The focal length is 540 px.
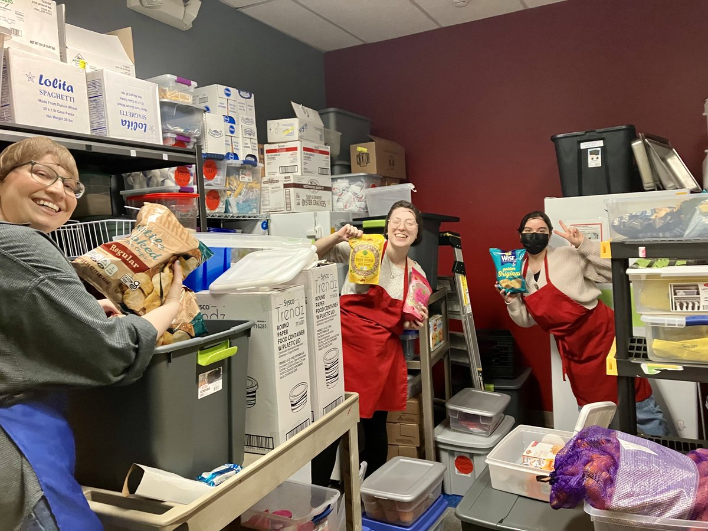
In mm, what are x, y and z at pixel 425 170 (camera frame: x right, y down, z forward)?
(579, -765, 4332)

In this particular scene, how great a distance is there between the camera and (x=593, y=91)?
372 cm

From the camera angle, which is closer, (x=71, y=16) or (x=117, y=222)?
(x=117, y=222)

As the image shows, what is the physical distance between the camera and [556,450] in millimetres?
2057

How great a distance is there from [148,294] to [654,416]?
2.73m

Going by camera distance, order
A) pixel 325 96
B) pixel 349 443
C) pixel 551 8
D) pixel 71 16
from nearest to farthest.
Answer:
pixel 349 443 → pixel 71 16 → pixel 551 8 → pixel 325 96

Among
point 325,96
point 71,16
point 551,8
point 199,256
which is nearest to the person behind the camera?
point 199,256

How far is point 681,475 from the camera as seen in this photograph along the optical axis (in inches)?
47.5

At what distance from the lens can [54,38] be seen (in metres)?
1.94

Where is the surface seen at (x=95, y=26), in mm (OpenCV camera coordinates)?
(-1357, -1252, 2814)

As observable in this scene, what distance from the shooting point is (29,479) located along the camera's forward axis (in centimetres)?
87

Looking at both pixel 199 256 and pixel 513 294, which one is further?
pixel 513 294

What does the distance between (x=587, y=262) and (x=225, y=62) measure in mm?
2648

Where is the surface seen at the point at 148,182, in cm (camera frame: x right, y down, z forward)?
(-99, -40, 258)

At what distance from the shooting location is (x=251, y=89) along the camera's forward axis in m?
3.87

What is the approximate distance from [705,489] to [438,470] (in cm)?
147

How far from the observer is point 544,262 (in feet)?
10.1

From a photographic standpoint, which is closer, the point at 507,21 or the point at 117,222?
the point at 117,222

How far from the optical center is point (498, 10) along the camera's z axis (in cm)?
388

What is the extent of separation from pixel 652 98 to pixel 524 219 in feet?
4.48

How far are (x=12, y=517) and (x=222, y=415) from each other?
0.39 m

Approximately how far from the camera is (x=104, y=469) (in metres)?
1.05

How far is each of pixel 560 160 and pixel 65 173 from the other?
2.85m
